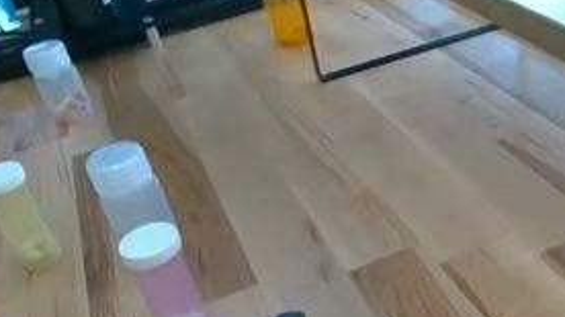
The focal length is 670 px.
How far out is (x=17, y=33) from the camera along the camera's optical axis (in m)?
0.77

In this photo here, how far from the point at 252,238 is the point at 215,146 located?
5.04 inches

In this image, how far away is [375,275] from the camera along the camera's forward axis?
1.122 ft

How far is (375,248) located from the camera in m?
0.36

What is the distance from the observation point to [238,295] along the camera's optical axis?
13.94 inches

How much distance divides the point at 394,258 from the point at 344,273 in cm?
2.8

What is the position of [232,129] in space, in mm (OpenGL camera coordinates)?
(-36, 21, -526)

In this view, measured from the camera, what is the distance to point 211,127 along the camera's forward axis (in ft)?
1.76

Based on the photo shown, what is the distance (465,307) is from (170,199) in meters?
0.22

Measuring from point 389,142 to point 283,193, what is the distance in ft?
0.28

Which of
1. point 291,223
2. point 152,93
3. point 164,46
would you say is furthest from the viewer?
point 164,46

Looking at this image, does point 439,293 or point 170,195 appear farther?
point 170,195

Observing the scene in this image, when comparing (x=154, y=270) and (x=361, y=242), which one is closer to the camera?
(x=154, y=270)

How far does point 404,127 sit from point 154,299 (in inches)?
9.18

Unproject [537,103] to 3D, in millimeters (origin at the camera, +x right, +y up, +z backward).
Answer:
(183, 41, -459)

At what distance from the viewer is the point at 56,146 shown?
1.859 feet

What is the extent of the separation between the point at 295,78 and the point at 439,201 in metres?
0.23

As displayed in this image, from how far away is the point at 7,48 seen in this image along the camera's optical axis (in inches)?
29.12

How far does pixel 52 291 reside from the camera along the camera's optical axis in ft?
1.30

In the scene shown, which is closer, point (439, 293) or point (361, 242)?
point (439, 293)

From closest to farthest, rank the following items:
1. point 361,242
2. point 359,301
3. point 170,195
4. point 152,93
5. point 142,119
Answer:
point 359,301
point 361,242
point 170,195
point 142,119
point 152,93

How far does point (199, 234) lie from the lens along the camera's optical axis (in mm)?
414

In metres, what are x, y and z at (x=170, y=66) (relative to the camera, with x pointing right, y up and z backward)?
(-0.103, 0.086, -0.668)
